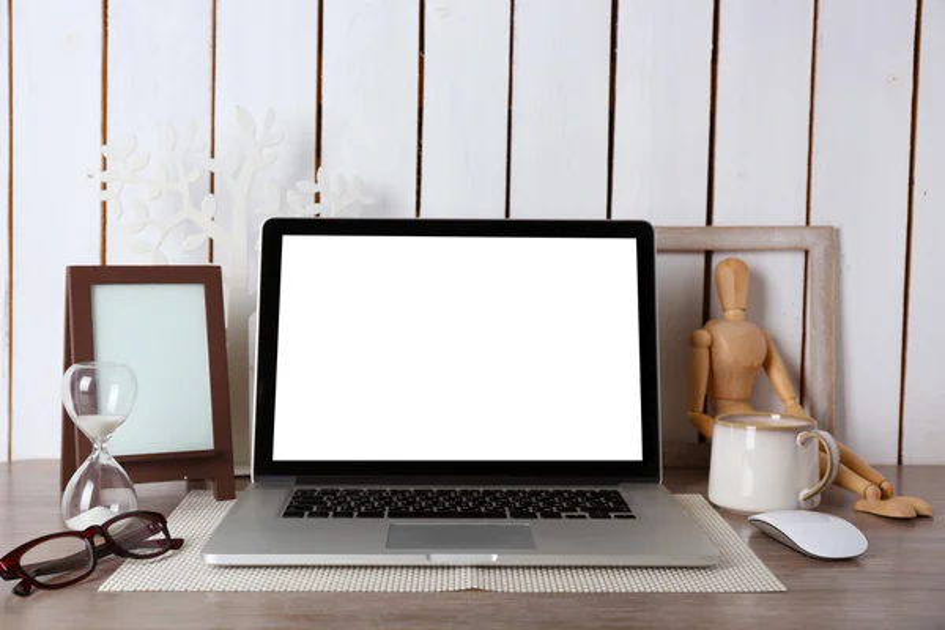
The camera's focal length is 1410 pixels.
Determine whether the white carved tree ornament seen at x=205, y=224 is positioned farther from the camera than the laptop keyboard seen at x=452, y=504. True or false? True.
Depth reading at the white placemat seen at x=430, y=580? Around 3.3 feet.
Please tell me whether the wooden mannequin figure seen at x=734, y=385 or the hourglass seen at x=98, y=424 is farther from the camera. The wooden mannequin figure.
